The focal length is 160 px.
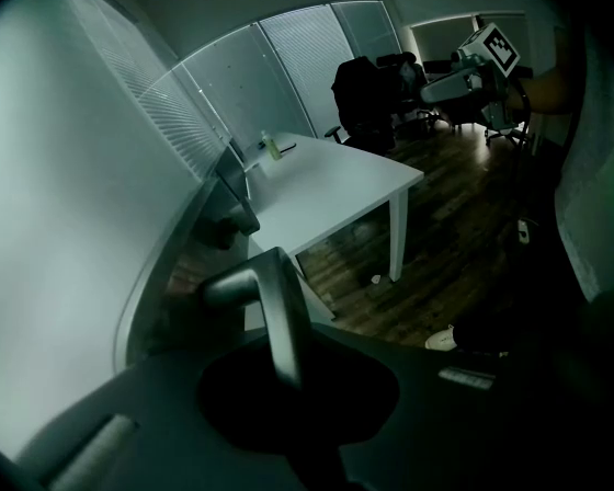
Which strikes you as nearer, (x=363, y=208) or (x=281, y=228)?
(x=363, y=208)

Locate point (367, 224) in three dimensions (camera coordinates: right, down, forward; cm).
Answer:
(48.5, -16.9, 127.9)

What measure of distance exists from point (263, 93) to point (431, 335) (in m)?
2.86

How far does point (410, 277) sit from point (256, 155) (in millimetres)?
1588

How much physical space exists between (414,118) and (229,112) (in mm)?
2512

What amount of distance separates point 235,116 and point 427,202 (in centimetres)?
235.7

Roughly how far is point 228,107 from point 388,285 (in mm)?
2556

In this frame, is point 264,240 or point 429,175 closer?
point 264,240

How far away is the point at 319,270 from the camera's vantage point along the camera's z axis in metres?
1.20

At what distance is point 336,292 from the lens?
3.454 ft

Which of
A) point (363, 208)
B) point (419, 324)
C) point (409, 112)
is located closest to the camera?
point (363, 208)

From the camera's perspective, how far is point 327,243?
1.32 metres

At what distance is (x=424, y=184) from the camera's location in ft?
4.23

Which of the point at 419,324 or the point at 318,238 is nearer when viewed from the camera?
the point at 318,238

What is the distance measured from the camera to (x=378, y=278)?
38.93 inches

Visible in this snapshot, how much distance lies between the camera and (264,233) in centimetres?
52.8

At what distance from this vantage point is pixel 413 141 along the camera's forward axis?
69.47 inches

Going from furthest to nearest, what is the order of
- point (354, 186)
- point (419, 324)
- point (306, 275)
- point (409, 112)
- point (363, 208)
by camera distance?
point (409, 112), point (306, 275), point (419, 324), point (354, 186), point (363, 208)

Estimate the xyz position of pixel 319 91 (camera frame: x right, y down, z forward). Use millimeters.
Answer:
(221, -2169, 1820)

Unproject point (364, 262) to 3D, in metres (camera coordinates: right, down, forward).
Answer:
(0.391, 0.115, 1.096)

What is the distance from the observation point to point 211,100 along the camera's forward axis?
1.44m

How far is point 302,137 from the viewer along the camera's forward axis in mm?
1164

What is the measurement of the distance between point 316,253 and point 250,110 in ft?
6.67
